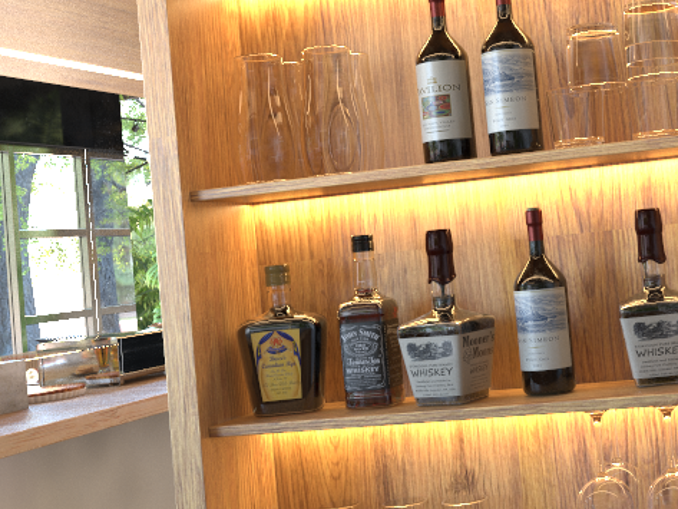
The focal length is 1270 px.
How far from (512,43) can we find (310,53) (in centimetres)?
33

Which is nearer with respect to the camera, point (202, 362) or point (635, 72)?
point (635, 72)

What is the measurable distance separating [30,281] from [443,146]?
952 cm

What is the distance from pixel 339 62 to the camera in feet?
6.80

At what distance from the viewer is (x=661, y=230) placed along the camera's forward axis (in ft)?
6.47

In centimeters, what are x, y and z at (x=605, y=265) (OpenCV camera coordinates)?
(44, 2, 209)

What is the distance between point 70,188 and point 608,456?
1007cm

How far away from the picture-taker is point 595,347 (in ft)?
6.90

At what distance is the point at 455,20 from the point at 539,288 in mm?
511

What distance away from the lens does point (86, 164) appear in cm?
1187

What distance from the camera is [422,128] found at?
206cm

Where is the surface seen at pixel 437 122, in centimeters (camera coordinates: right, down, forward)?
(15, -21, 203)

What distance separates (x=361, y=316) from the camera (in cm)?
210

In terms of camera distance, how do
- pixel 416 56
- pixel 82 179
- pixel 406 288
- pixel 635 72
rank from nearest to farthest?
pixel 635 72 < pixel 416 56 < pixel 406 288 < pixel 82 179

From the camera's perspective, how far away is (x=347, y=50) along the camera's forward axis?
209 cm

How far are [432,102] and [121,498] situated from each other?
9.80 feet

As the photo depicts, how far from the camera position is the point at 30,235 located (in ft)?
36.5

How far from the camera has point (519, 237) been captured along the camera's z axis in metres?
2.15

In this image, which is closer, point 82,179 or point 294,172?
point 294,172

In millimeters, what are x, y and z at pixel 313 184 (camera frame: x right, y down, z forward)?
(-39, -112, 2065)

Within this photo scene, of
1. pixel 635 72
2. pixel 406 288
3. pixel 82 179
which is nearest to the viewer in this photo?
pixel 635 72

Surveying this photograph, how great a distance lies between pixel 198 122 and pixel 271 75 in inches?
6.4
